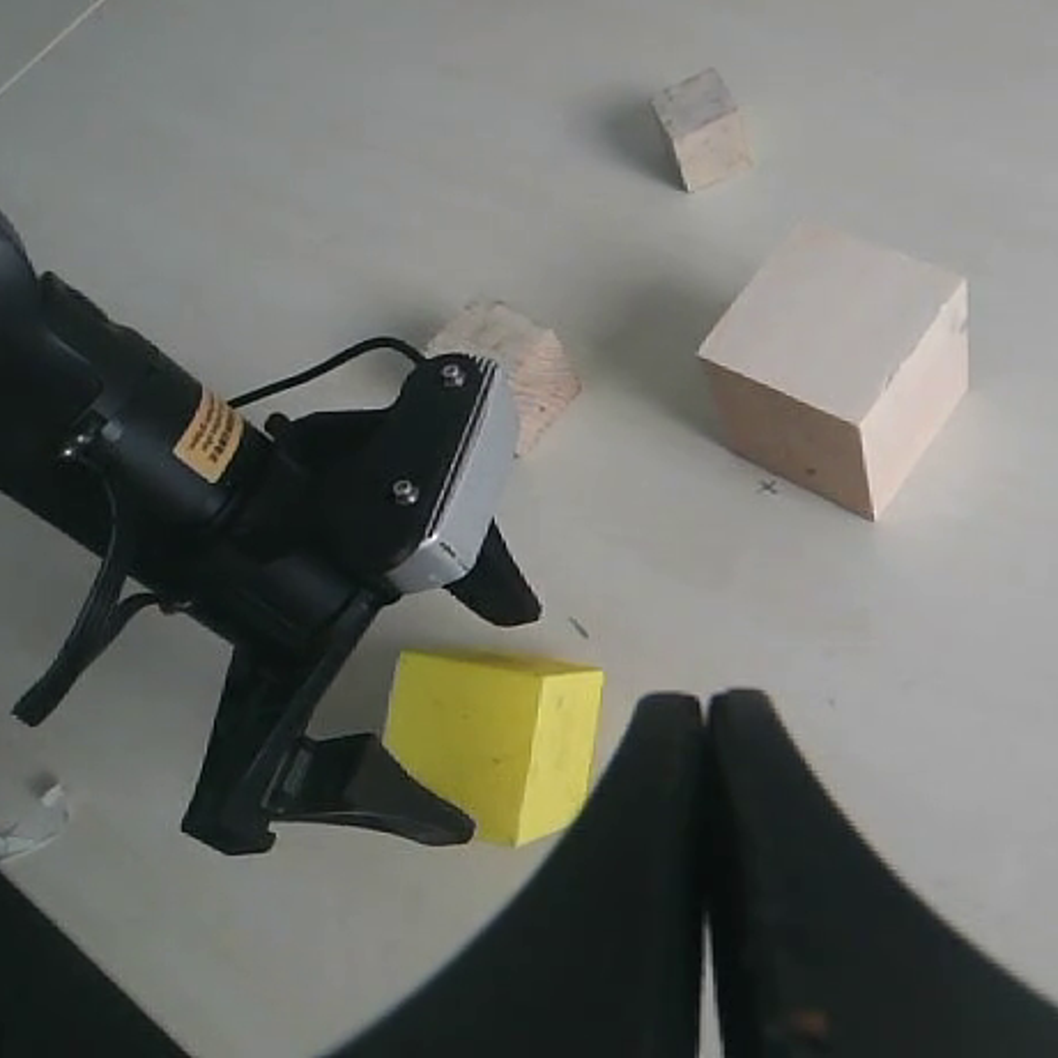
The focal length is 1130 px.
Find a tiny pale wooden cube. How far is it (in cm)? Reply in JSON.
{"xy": [698, 113], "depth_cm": 60.1}
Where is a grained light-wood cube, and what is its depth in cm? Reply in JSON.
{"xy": [840, 355], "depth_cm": 44.7}
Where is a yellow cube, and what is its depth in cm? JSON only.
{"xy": [493, 734], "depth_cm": 41.5}
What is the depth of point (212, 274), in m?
0.671
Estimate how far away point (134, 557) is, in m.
0.318
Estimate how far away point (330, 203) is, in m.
0.683
